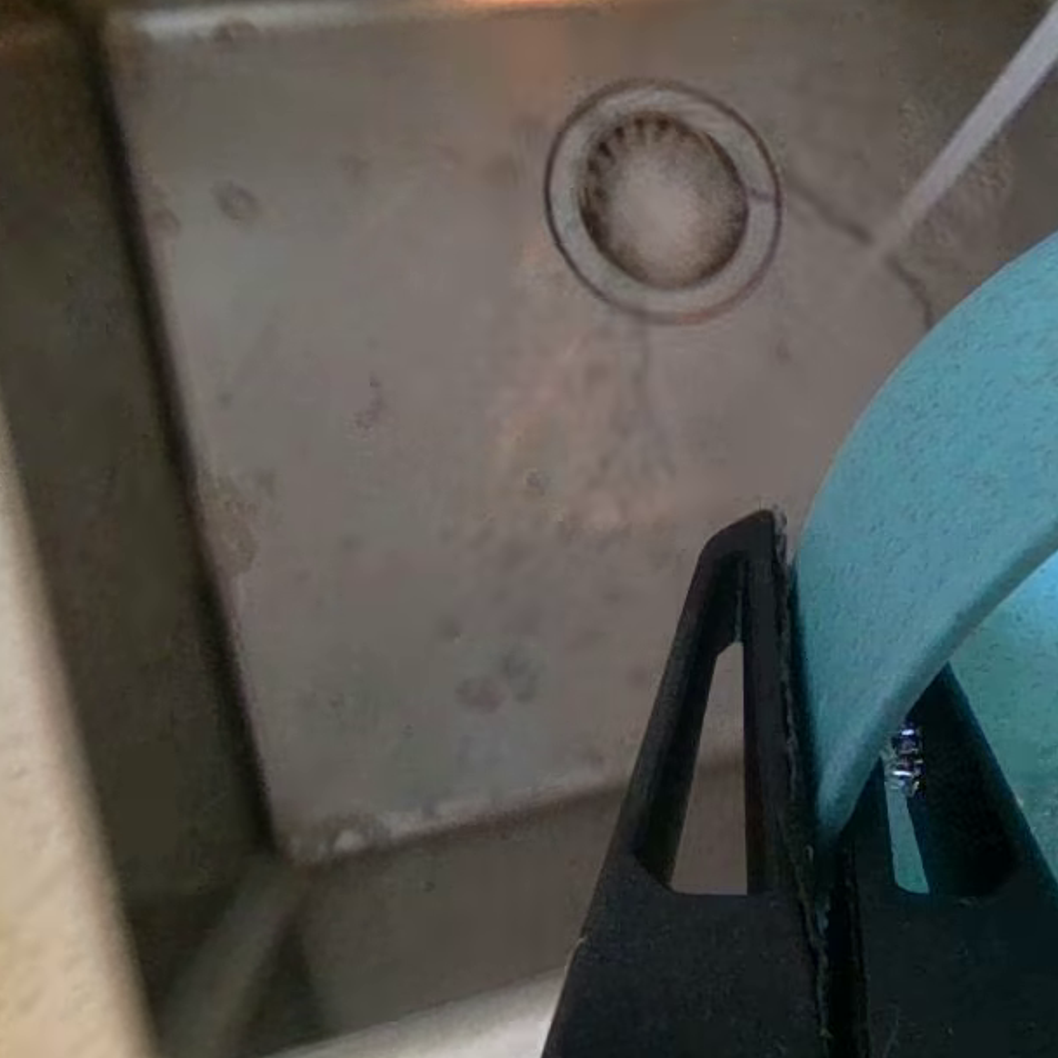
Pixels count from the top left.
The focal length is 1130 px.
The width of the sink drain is 11.2 cm.
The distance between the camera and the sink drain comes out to 53.3 cm.
